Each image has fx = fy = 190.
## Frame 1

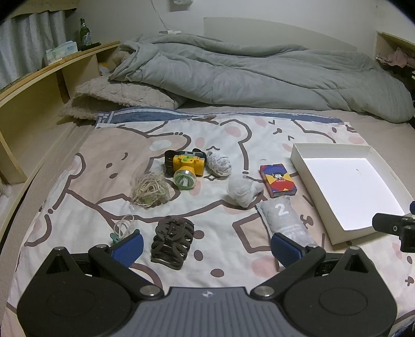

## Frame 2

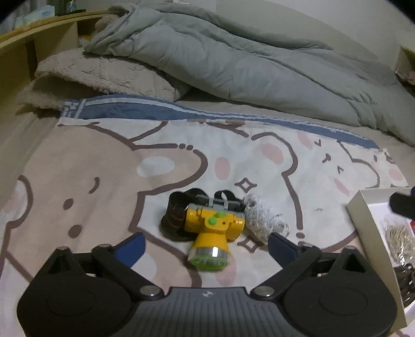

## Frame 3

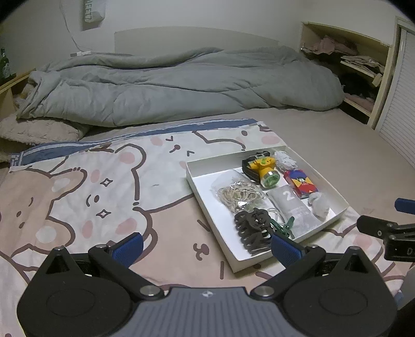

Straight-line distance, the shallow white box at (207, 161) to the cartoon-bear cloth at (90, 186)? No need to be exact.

315 mm

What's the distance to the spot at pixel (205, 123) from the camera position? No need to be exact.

696 mm

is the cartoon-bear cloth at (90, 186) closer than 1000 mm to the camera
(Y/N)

Y

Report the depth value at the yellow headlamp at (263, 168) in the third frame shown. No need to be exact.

458 mm

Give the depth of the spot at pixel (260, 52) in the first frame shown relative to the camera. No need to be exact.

848 mm

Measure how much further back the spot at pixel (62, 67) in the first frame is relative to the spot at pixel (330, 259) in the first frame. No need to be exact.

412 mm

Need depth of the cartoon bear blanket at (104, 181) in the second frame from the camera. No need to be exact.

280 mm

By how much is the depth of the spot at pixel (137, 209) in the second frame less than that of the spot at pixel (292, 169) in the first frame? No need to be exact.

197 mm

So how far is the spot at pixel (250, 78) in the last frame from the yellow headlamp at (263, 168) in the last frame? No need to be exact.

592 mm

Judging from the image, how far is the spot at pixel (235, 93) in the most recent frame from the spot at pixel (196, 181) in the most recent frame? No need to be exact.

539 mm

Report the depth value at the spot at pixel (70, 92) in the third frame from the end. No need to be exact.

814 mm

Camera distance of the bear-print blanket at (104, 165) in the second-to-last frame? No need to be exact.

298 mm

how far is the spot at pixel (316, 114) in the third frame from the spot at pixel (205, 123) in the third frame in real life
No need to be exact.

685 mm

